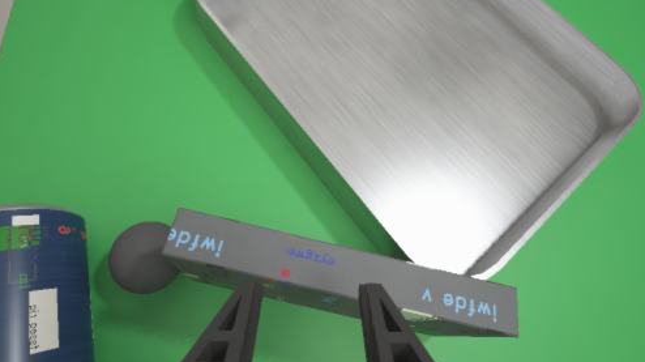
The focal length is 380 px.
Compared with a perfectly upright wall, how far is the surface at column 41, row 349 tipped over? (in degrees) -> 46 deg
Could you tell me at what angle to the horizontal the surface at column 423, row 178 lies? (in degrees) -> 0 deg
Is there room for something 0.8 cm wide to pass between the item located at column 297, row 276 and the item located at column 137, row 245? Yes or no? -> no
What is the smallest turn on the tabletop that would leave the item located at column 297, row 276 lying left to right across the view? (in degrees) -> 11 deg
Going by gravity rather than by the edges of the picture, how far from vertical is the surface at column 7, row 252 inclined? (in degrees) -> 66 deg
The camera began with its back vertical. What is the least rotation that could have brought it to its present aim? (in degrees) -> 67 deg
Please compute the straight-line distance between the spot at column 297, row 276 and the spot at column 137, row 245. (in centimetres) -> 9.6 cm
